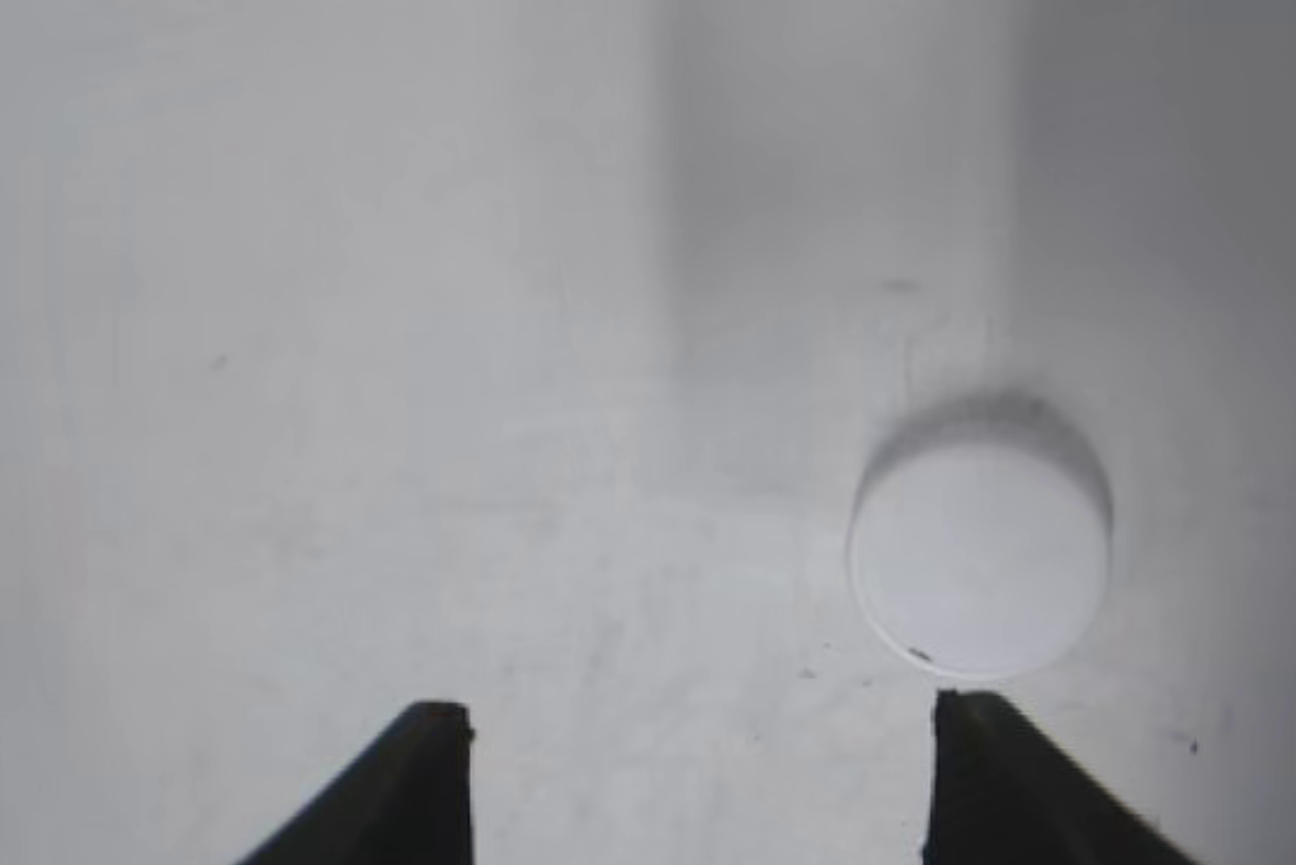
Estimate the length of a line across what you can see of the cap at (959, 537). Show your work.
Actual size ≈ 3.9 cm
Edges: (846, 537), (1110, 537)
Size in the image = 1110 − 846 = 264 px
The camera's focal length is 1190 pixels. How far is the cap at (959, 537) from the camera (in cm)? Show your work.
Depth = focal length × actual size / size in the image = 1190 × 3.9 / 264 = 17.6 cm
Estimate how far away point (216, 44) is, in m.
0.189
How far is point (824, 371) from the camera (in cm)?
18.2
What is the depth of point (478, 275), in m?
0.191
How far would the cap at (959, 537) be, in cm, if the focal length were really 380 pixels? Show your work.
Depth = focal length × actual size / size in the image = 380 × 3.9 / 264 = 5.6 cm
